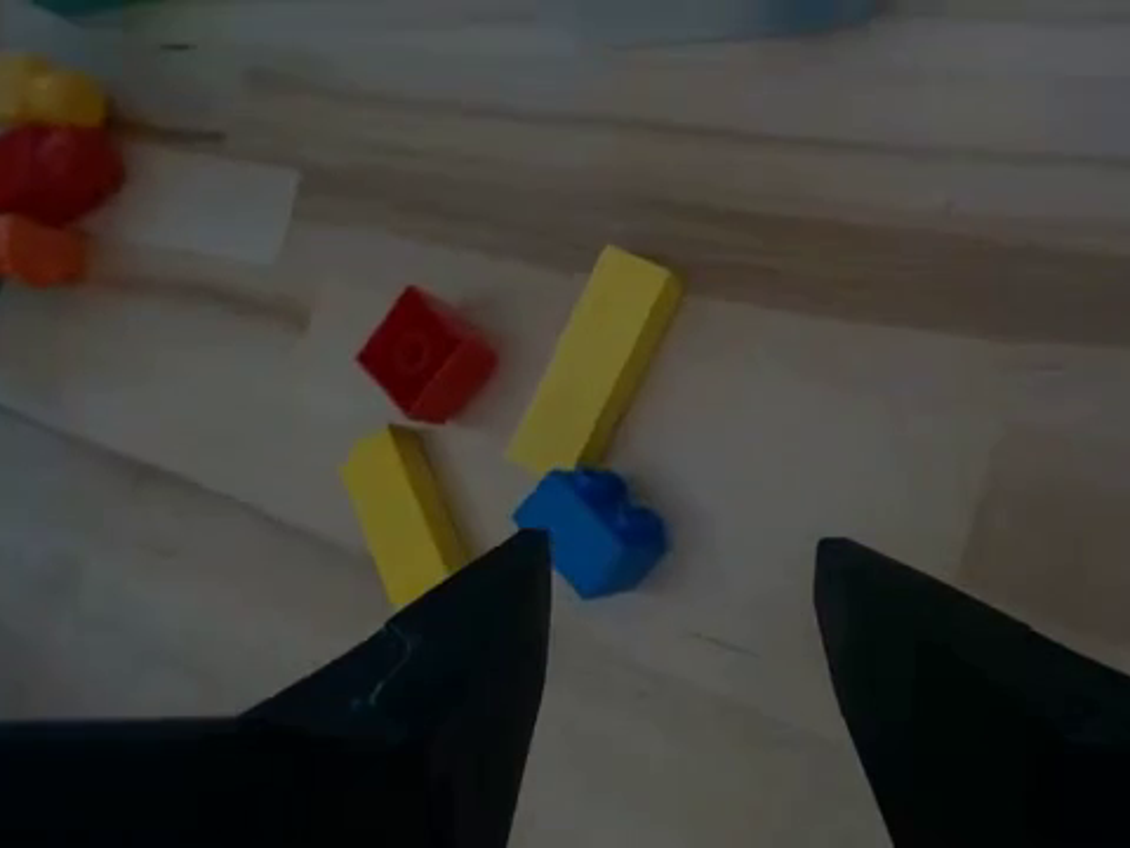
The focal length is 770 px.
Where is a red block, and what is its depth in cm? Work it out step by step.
Pixel: (424, 354)
Edge pixels: (376, 325), (474, 395)
Span in the image = sqrt((474 - 376)^2 + (395 - 325)^2) = 120 px
Physical span ≈ 3.9 cm
Depth = focal length * physical span / span in the image = 770 * 3.9 / 120 = 25.0 cm
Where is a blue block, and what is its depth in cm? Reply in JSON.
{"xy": [594, 528], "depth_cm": 20.1}
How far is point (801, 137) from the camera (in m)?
0.223
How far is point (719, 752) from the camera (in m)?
0.214
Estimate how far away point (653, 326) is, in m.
0.226
